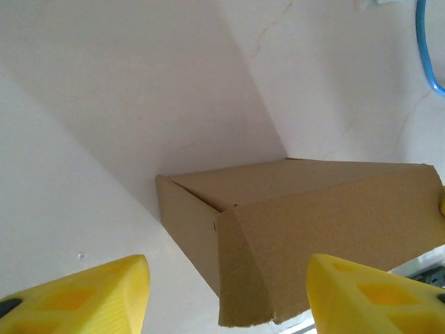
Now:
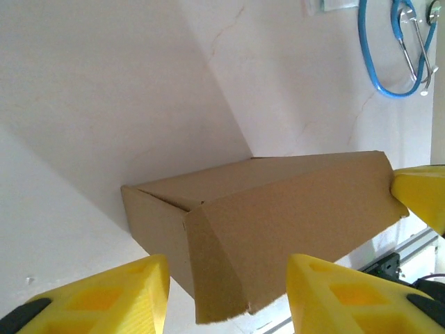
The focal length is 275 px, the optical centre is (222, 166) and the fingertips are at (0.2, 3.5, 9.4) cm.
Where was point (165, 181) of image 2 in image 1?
[198, 174]
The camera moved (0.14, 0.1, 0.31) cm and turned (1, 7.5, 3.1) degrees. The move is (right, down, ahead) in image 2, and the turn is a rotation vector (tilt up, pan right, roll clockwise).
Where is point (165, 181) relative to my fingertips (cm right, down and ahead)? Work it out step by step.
Same point in image 1: (198, 174)
Lens distortion: small
With the camera's turn undone = (198, 174) rotated by (-1, -7.5, -3.1) degrees = (162, 181)
Parallax in x = 162 - 165 = -3 px, too small to triangulate
Estimated depth ≈ 23.9 cm
Right of the camera = (x - centre x) × depth / focal length = (165 - 222) × 23.9 / 275 = -5.0 cm
Down from the camera = (y - centre y) × depth / focal length = (181 - 166) × 23.9 / 275 = 1.3 cm
From the fingertips = (right, down, depth) - fingertips = (-5.0, 1.3, 23.9) - (0.2, 3.5, 9.4) = (-5.2, -2.2, 14.5) cm
Would closing now pinch that exact spot? no
